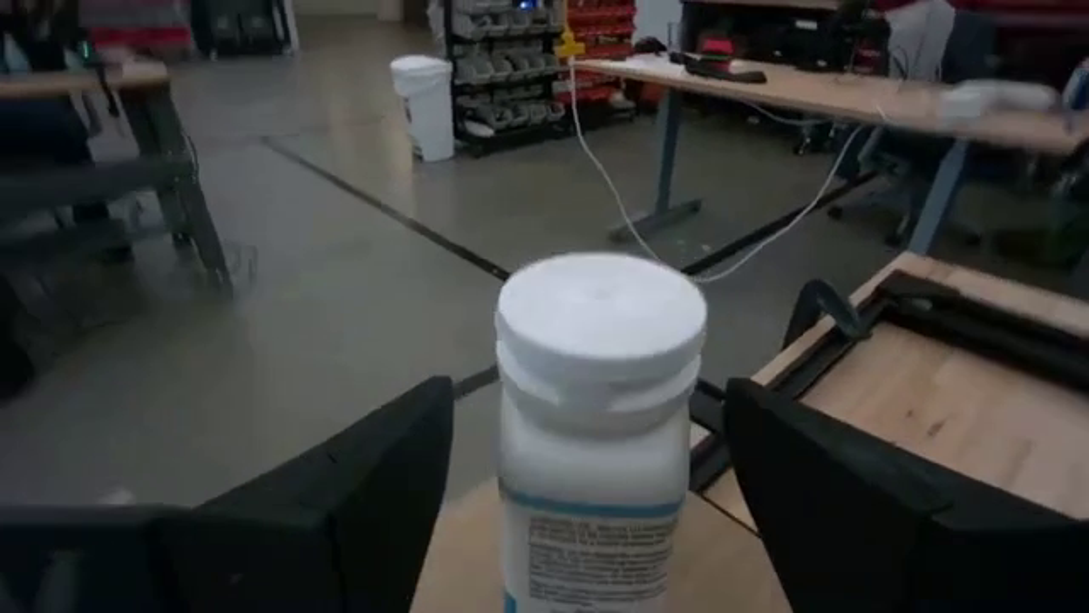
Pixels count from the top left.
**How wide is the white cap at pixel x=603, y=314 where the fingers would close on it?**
3.5 centimetres.

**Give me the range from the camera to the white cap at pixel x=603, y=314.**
9.3 centimetres.

